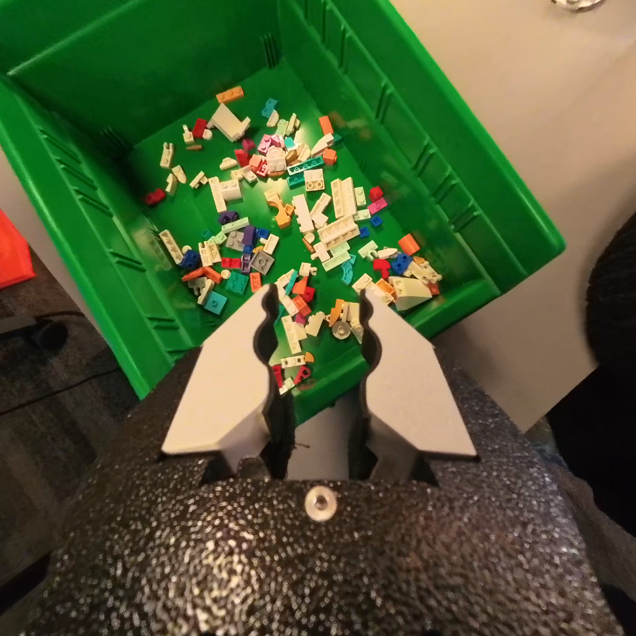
Seen from the camera, pixel <47, 367> lies at a depth of 98 cm.
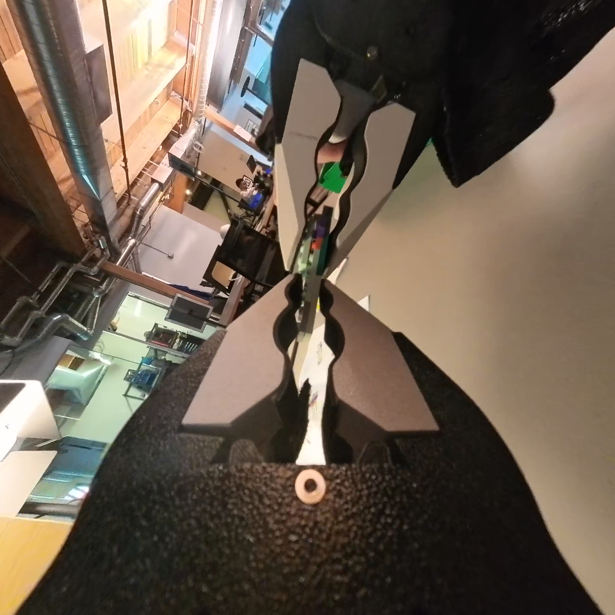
Seen from the camera, pixel <81, 46> lies at a depth of 212 cm.
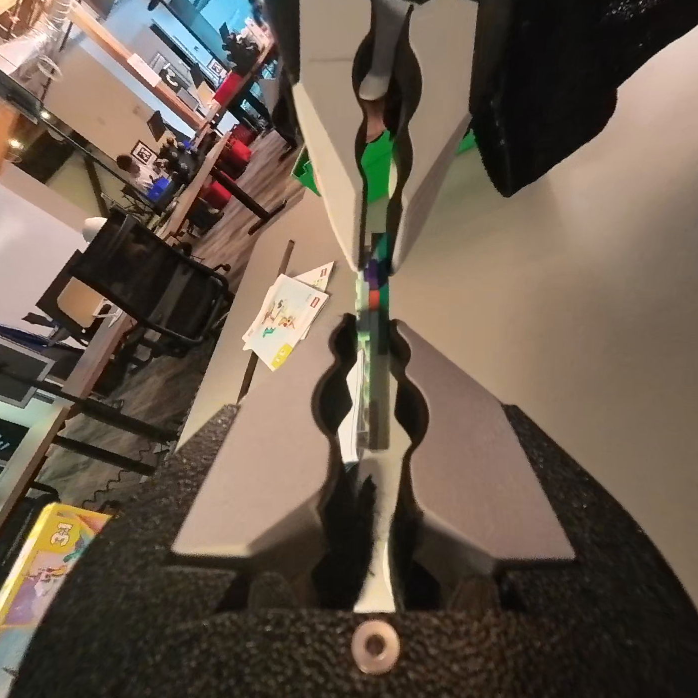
Seen from the camera, pixel <480, 538> lies at a depth of 6 cm.
